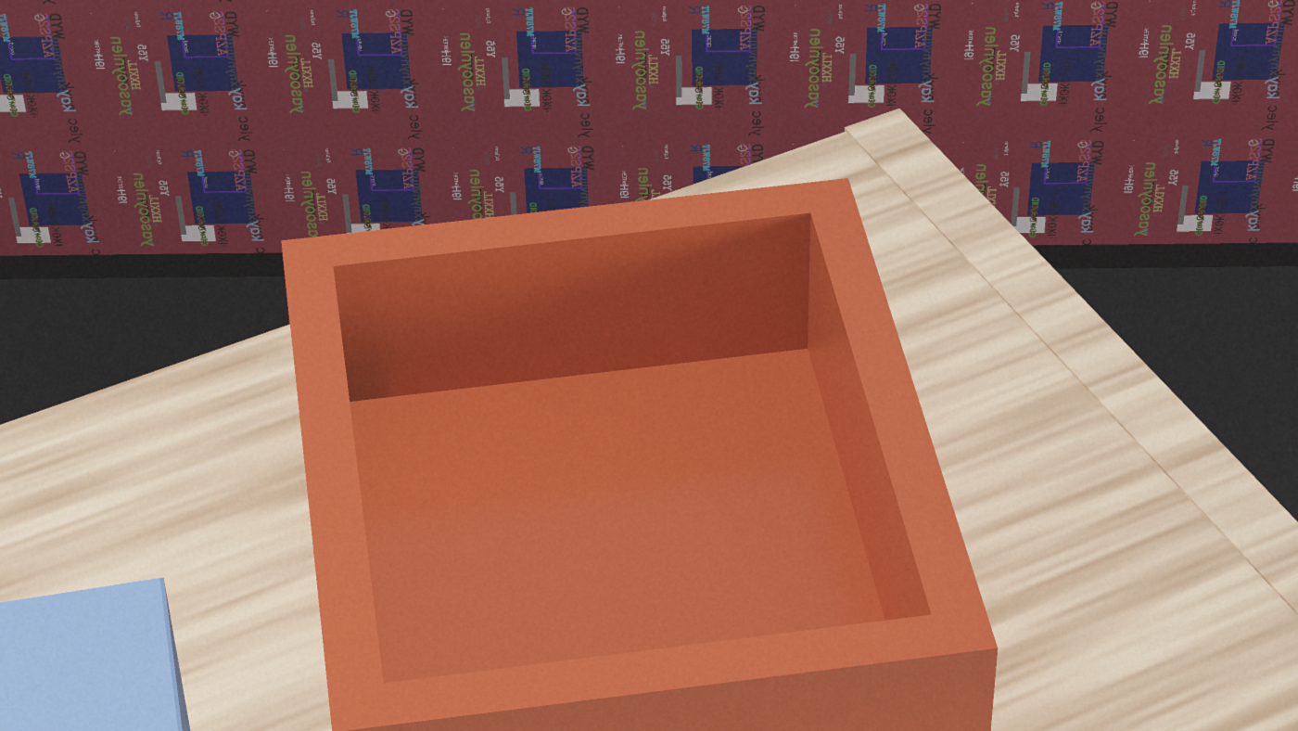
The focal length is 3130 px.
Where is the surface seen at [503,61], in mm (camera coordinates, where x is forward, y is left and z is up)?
(1023, 47, 99)

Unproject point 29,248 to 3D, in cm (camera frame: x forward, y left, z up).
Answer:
(107.8, 21.3, 4.0)

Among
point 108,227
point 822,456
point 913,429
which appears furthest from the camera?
point 108,227

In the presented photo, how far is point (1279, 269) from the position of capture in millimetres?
1272

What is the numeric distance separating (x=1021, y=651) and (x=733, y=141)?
0.627m

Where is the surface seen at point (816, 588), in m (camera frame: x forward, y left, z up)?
(0.434, -0.023, -0.031)

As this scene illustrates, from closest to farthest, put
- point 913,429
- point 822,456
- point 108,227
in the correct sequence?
point 913,429, point 822,456, point 108,227

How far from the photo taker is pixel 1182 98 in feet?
3.386

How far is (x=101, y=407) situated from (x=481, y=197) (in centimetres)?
59.8

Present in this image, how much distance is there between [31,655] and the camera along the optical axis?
15.00 inches

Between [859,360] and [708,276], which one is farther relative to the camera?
[708,276]

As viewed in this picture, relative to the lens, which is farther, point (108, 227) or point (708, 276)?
point (108, 227)

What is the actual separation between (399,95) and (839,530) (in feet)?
2.005

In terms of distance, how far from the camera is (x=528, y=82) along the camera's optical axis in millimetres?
1029

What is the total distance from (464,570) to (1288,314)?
2.831 feet

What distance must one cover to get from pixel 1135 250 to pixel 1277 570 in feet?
2.124

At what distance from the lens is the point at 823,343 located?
1.491 feet

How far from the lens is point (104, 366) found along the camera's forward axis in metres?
1.241

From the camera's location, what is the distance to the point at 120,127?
1.042 m

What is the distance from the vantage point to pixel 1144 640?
16.91 inches

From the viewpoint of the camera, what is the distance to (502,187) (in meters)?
1.059
